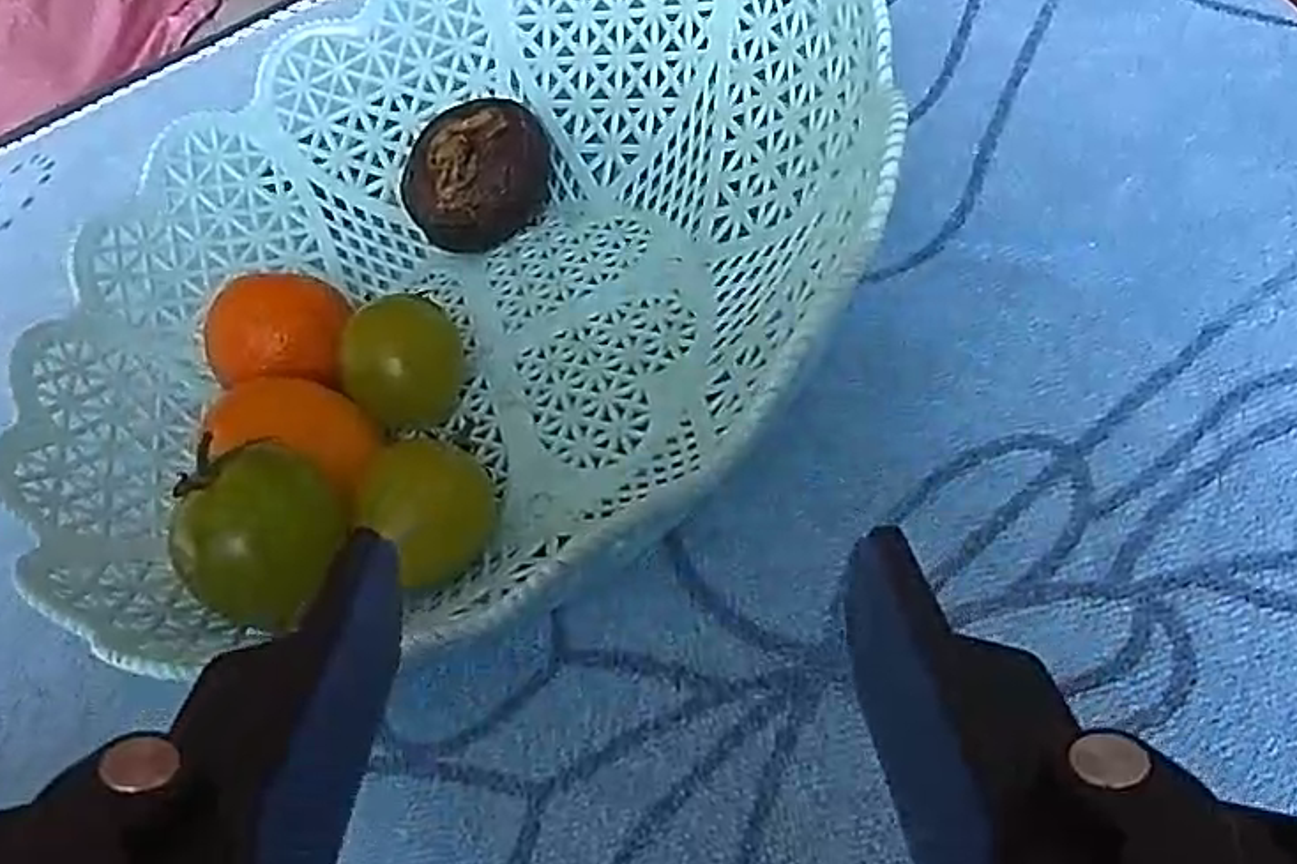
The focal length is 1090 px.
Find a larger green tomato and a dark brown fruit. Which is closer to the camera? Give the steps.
Larger green tomato: pixel (257, 532), depth ≈ 18.4 cm
Dark brown fruit: pixel (472, 175), depth ≈ 27.4 cm
Comparison: 18.4 < 27.4
Closer to the camera: larger green tomato
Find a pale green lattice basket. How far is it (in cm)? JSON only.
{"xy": [716, 117], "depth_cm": 26.4}
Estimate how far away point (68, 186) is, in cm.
43.7
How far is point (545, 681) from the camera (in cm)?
19.3
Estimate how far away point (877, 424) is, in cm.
20.8
